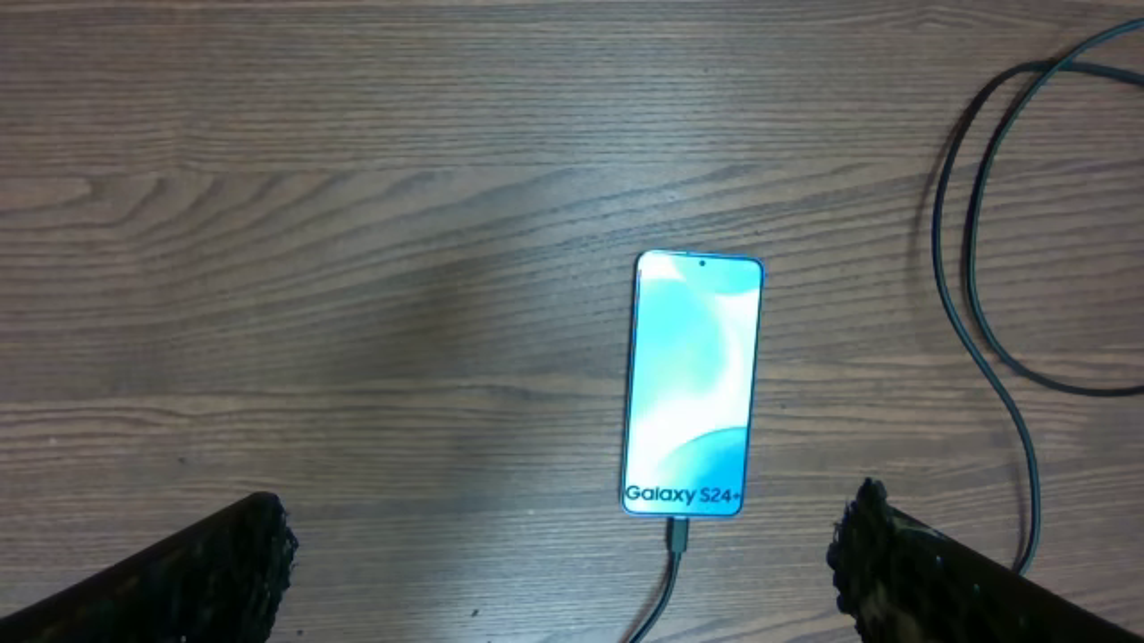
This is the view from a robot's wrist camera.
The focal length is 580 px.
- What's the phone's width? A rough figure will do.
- Roughly 8 centimeters.
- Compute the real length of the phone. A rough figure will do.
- Roughly 16 centimeters.
